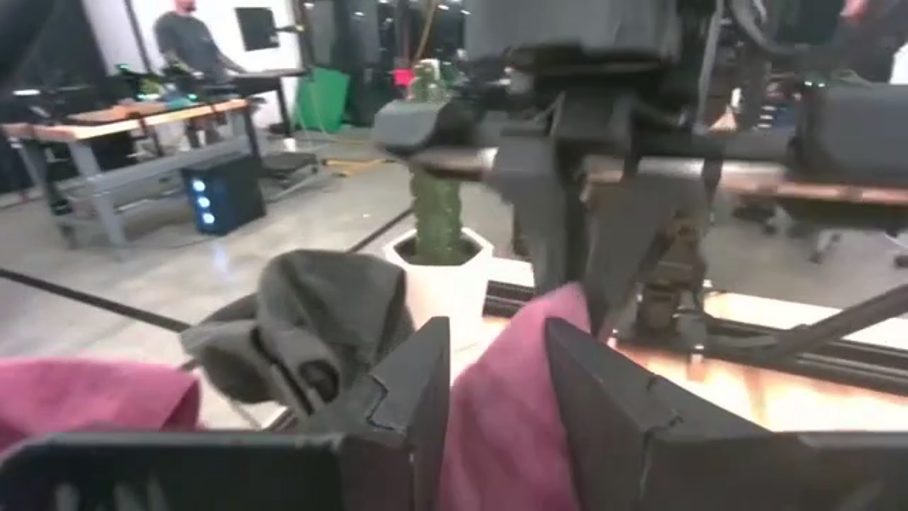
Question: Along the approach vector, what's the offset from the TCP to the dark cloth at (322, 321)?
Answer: 0.332 metres

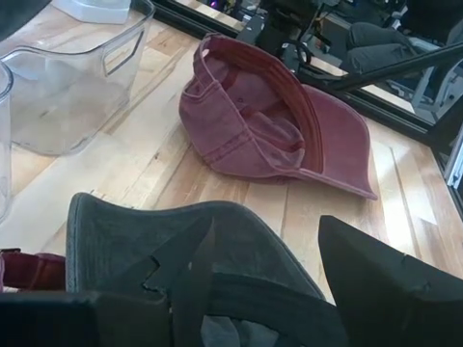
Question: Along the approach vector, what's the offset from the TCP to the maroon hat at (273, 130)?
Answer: 0.330 metres

